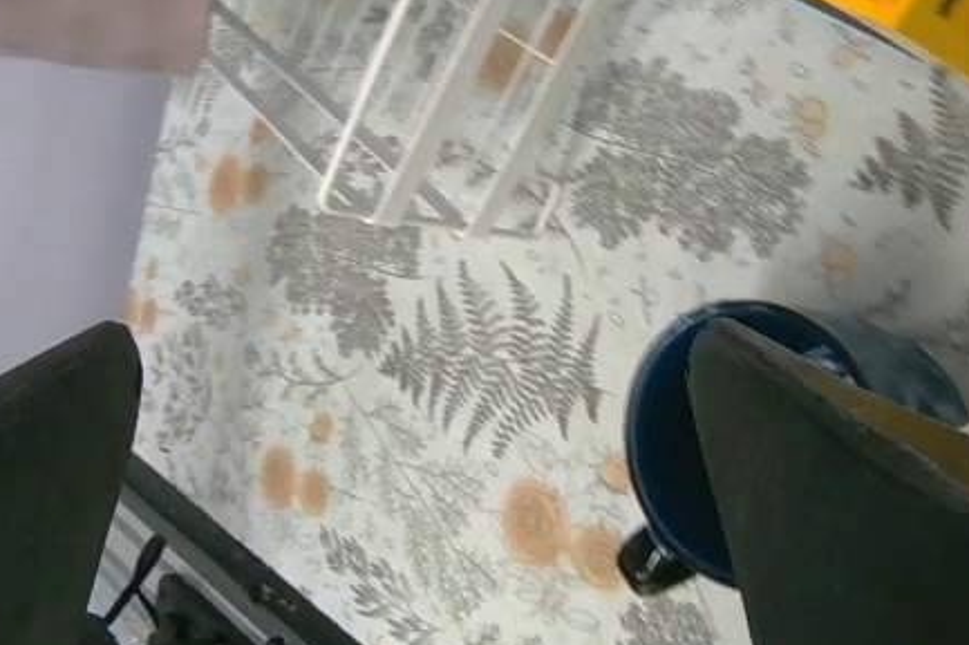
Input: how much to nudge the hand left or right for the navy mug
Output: Right 0.085 m
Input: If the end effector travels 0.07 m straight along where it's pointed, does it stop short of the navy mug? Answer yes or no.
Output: No
